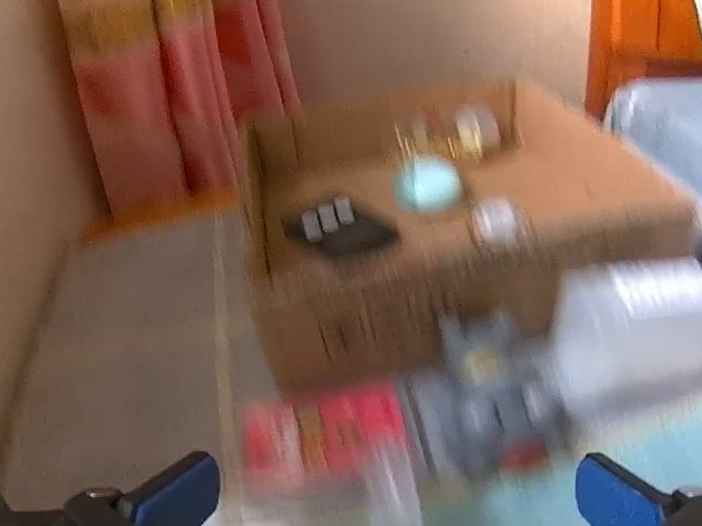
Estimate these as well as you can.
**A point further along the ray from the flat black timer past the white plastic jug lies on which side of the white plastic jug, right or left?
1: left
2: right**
2

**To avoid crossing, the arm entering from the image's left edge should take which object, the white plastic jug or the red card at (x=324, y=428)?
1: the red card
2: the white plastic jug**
1

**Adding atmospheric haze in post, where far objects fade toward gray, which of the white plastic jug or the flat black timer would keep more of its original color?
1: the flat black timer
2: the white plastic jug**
2

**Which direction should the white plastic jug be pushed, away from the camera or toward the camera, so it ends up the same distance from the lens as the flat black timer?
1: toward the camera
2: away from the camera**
2

